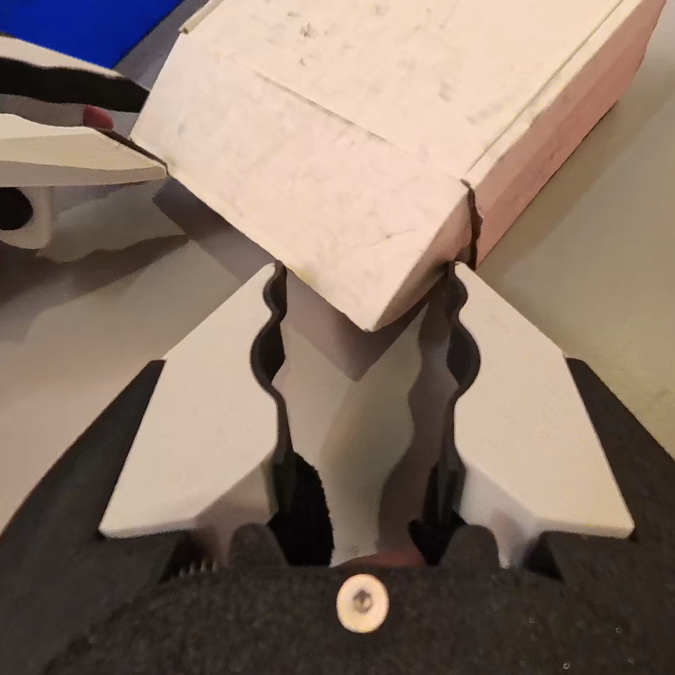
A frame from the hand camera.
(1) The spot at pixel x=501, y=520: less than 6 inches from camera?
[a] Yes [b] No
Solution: a
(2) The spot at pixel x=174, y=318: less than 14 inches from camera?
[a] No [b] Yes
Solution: b
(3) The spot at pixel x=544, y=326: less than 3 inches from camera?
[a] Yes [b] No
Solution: b
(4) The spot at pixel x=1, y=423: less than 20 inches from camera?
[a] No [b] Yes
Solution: b
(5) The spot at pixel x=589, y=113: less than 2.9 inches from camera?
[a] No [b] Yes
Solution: a
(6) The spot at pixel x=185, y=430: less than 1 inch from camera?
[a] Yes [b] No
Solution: b
